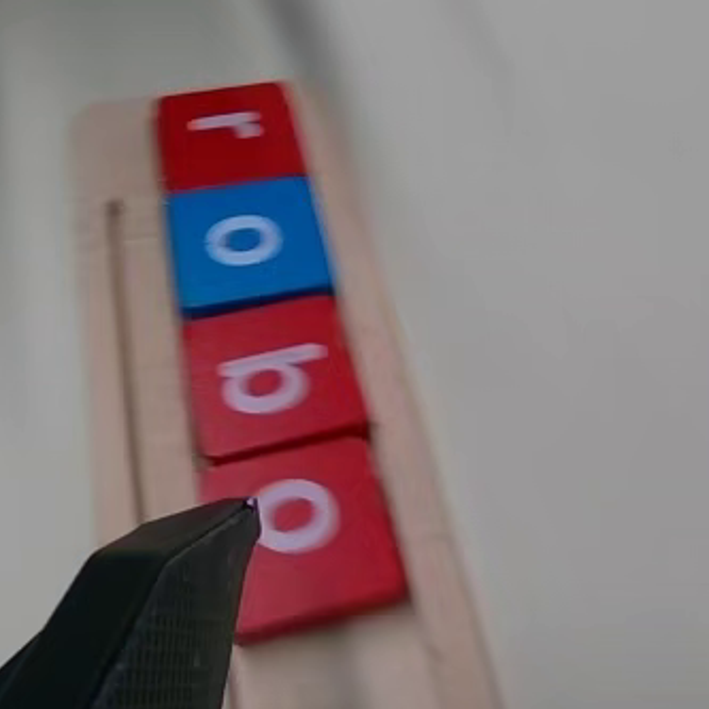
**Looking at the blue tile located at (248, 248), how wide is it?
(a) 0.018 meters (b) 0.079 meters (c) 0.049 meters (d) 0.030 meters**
d

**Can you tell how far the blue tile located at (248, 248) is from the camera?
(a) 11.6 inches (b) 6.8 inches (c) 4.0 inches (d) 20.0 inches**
b

